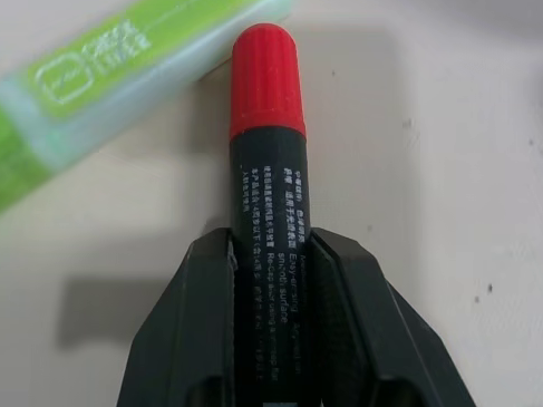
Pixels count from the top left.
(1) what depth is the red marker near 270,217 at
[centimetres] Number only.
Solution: 9.1
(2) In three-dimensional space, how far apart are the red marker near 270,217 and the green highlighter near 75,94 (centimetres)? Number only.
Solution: 5.3
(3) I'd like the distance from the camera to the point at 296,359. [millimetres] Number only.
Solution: 82
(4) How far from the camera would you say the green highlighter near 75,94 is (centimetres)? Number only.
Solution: 9.8
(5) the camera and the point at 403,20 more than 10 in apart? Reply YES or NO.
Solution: NO
